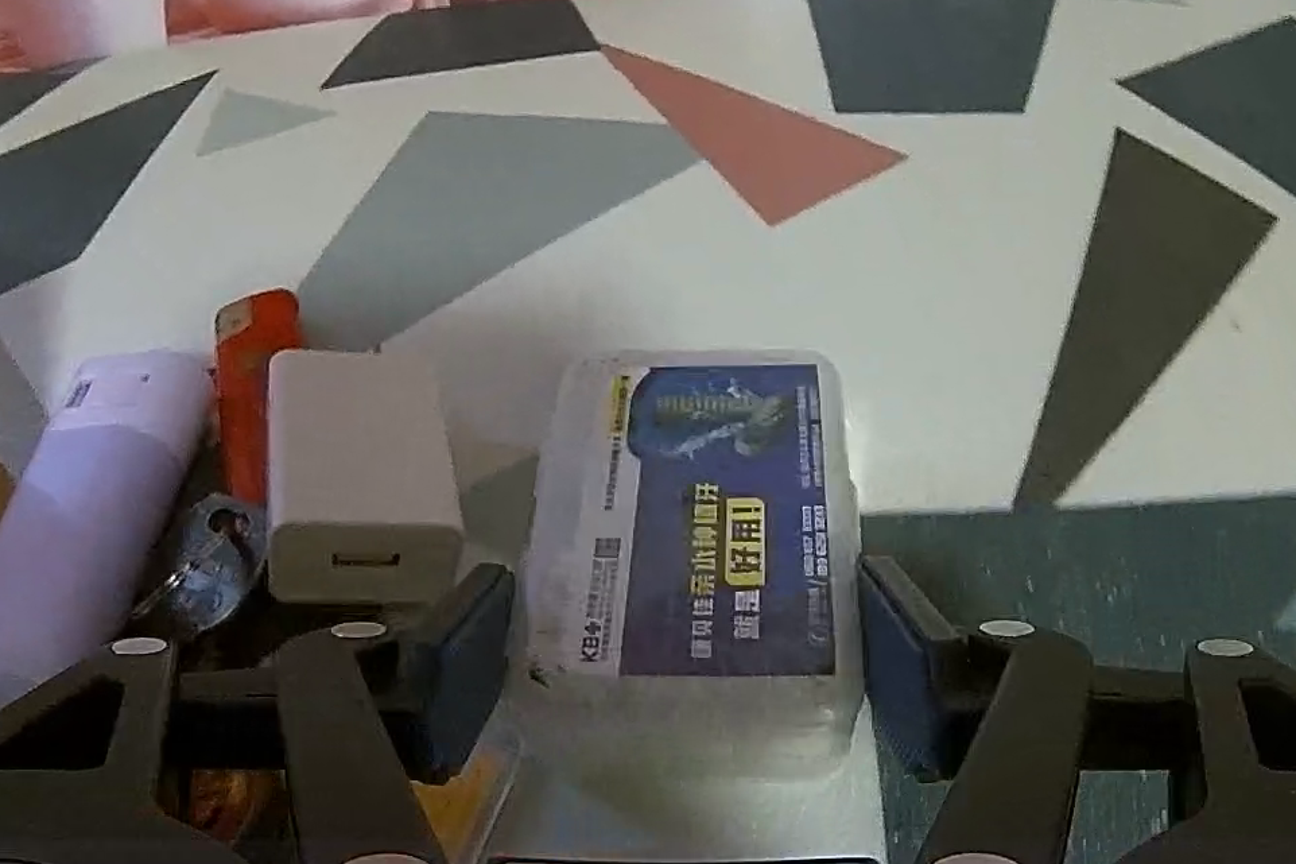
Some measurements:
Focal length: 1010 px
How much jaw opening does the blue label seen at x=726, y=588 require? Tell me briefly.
Around 2.7 cm across.
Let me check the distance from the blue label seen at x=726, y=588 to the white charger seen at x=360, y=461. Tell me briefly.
I'd say 8.6 cm.
